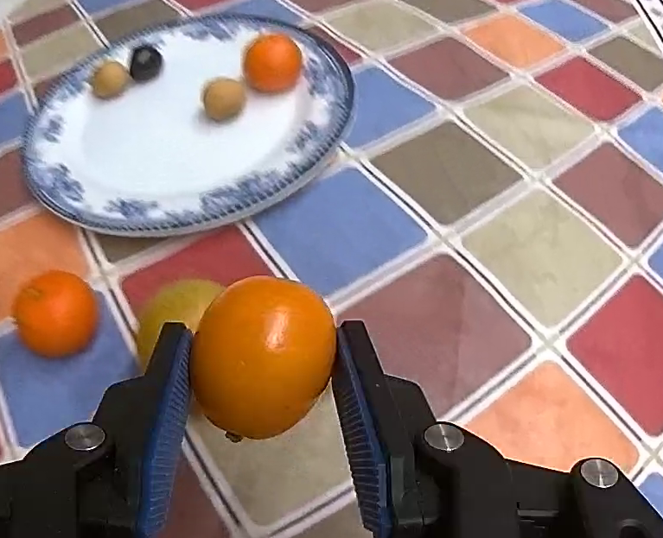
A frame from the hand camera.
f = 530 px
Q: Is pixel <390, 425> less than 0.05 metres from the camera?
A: no
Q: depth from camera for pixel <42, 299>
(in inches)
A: 8.1 inches
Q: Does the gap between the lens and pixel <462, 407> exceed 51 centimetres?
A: no
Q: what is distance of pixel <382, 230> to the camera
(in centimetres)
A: 26.8 centimetres
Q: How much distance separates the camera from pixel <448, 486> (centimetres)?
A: 7.5 centimetres
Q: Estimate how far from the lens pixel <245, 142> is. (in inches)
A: 11.9 inches
